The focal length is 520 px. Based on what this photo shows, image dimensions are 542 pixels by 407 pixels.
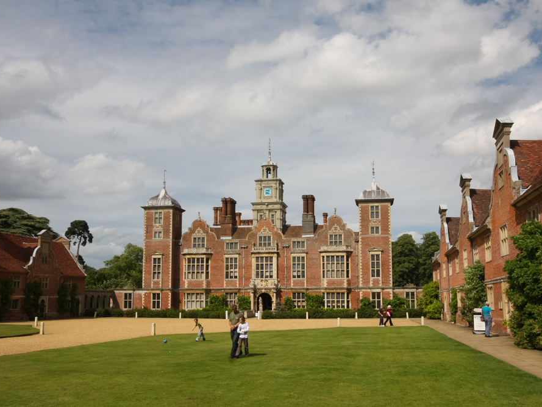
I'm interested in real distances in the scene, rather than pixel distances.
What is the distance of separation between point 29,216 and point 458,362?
6423 centimetres

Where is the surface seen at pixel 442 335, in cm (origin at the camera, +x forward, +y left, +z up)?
(2163, -714, -551)

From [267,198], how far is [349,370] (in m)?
46.3

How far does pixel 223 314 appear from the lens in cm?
4392

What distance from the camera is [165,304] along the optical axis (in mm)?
51136

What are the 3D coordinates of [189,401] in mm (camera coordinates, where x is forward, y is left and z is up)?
(9585, 1500, -3630)

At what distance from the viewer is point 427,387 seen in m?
10.3

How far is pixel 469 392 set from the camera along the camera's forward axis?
32.1 feet

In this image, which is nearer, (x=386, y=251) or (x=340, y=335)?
(x=340, y=335)

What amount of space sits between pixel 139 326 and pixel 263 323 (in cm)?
820

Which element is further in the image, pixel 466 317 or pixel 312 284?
pixel 312 284

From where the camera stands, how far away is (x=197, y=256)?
5170 centimetres

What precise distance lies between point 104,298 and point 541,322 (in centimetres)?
4636

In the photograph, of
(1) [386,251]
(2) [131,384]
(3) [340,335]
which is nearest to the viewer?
(2) [131,384]

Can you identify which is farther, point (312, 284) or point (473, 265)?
point (312, 284)

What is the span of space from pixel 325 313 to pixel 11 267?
84.9ft

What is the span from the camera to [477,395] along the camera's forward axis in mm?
9517

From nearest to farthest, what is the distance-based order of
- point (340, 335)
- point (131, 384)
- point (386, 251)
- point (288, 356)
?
point (131, 384)
point (288, 356)
point (340, 335)
point (386, 251)

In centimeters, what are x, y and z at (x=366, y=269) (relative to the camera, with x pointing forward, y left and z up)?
(4760, -876, -603)

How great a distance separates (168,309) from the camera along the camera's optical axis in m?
47.3

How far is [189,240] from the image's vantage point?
52.6 meters

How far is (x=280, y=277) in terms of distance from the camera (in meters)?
49.5

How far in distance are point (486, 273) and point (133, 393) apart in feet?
64.9
